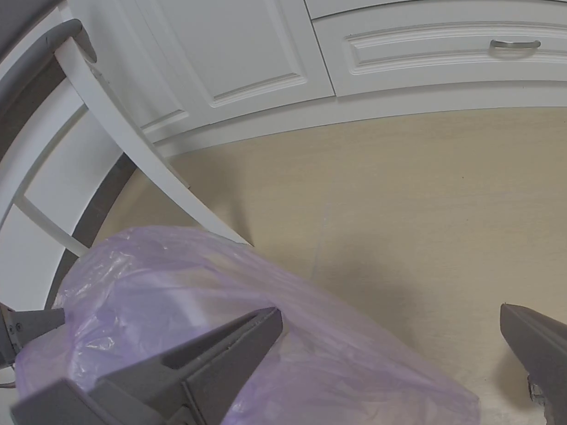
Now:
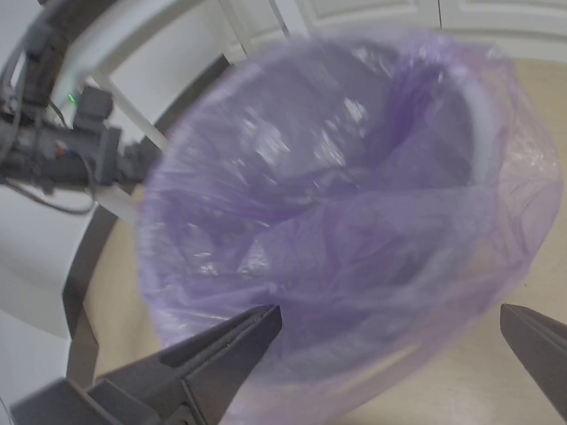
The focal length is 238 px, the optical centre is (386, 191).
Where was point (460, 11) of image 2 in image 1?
[351, 76]
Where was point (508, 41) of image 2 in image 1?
[409, 98]
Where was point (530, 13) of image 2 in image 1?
[426, 66]
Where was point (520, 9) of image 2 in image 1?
[415, 63]
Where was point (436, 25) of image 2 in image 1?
[329, 94]
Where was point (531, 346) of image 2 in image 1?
on the gripper
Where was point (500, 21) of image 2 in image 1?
[395, 80]
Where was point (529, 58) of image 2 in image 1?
[436, 111]
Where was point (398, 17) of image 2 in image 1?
[289, 91]
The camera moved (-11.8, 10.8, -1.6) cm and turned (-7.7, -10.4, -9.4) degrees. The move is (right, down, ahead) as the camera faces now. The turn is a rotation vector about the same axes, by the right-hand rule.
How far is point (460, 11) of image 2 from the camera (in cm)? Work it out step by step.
Same point in image 1: (351, 76)
Lens distortion: too large to triangulate
Depth by eye ~ 46.7 cm
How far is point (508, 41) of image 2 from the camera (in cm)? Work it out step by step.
Same point in image 1: (409, 98)
Lens distortion: too large to triangulate
Depth by eye ~ 49.8 cm
